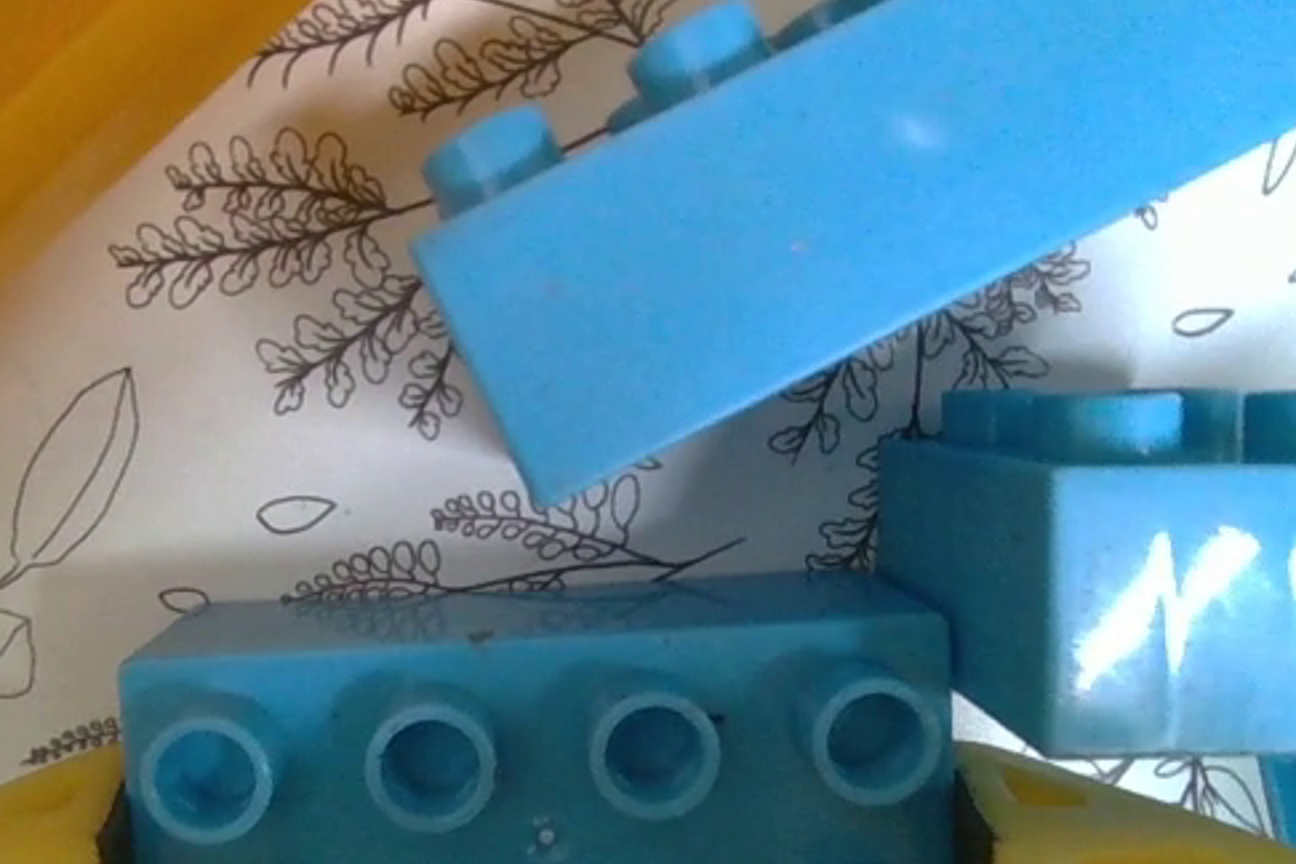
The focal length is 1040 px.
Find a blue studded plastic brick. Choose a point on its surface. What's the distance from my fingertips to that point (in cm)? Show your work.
Where the fingertips would meet: at (543, 803), depth: about 9.4 cm
Blue studded plastic brick: at (625, 806), depth: about 7.4 cm
Forward = object depth - fingertip depth = 7.4 - 9.4 = -2.0 cm
Right of the fingertips: about 0.5 cm
Down from the fingertips: about -0.7 cm
Distance = sqrt(forward^2 + right^2 + down^2) = sqrt((-2.0)^2 + 0.5^2 + (-0.7)^2) = 2.2 cm
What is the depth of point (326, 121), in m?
0.095
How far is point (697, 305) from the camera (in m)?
0.065
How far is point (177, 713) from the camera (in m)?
0.078
